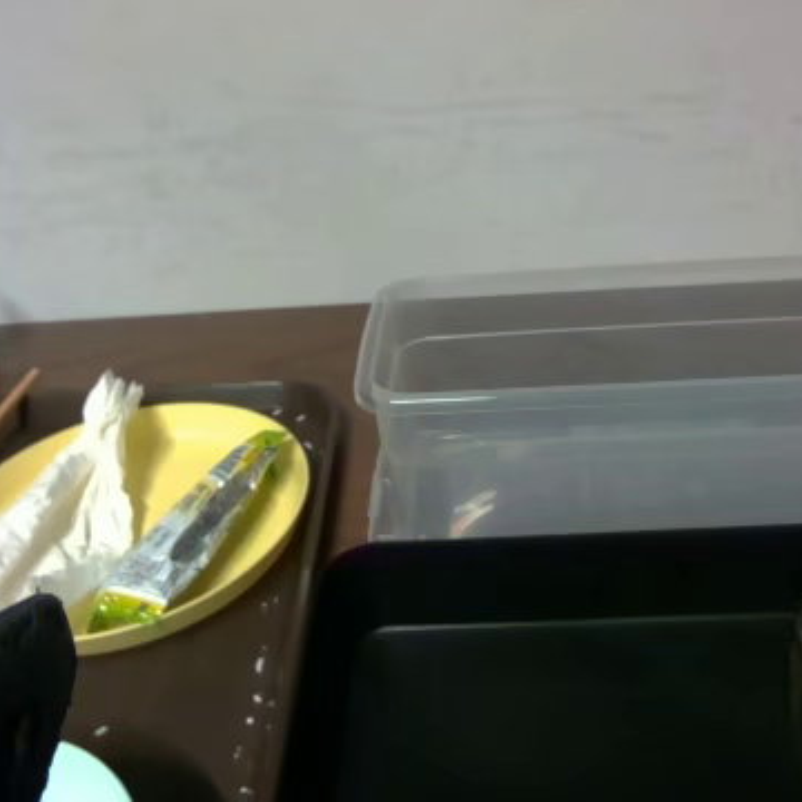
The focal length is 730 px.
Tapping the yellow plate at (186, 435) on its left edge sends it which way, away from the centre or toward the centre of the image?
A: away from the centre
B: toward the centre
B
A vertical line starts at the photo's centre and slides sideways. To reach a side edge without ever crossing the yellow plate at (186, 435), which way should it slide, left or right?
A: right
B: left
A
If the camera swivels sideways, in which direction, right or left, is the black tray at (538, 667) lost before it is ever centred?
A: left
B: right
A
